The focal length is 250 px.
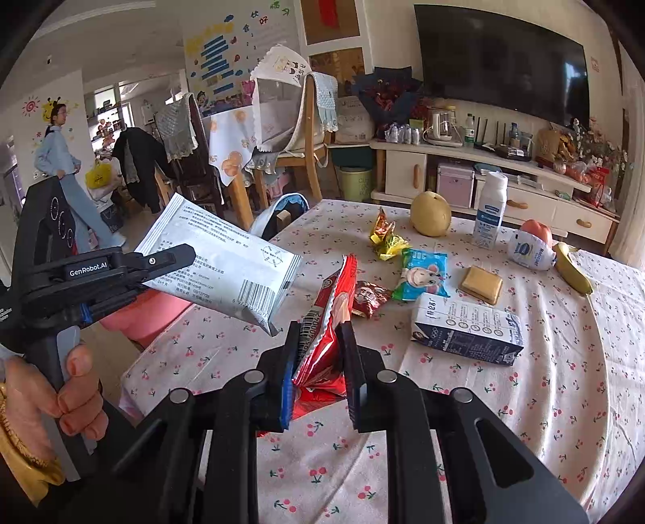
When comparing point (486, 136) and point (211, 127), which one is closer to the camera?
point (211, 127)

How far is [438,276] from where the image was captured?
0.308 m

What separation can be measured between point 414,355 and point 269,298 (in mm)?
162

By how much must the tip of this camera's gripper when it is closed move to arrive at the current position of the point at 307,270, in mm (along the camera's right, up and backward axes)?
(-26, 32, -253)

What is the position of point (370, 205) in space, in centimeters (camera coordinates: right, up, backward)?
(10.7, 14.3, -56.2)

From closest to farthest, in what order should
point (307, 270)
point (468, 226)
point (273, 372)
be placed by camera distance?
1. point (273, 372)
2. point (307, 270)
3. point (468, 226)

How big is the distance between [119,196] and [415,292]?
135.28 inches

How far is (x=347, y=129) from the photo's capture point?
4.766 feet

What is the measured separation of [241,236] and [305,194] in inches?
69.65

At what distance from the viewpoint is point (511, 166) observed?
1.000 m

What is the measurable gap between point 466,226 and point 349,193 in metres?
1.270

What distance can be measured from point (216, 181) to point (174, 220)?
1.349m

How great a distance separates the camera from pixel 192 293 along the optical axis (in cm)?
17.6

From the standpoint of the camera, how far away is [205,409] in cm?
6.4

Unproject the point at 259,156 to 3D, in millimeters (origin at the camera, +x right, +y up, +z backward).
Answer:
(-393, 677, -1377)

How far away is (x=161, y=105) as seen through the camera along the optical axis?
11.101ft

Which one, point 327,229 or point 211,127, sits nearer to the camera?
point 327,229

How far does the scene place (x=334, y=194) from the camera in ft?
5.862

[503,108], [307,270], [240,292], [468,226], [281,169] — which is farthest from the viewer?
[281,169]

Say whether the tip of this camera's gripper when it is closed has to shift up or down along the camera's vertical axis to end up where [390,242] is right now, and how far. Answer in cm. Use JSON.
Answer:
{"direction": "up", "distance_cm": 7.4}

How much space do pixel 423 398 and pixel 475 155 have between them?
57.34 inches

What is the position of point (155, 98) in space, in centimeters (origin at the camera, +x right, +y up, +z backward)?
(-346.4, 344.9, -328.9)

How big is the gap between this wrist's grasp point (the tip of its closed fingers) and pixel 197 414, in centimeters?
8.0

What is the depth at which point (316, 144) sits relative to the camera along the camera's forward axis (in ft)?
4.904

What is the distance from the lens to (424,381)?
21.5 cm

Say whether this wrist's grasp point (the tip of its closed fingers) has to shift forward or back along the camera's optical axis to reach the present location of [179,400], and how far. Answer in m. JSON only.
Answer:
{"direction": "back", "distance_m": 0.069}

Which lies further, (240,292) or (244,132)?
(244,132)
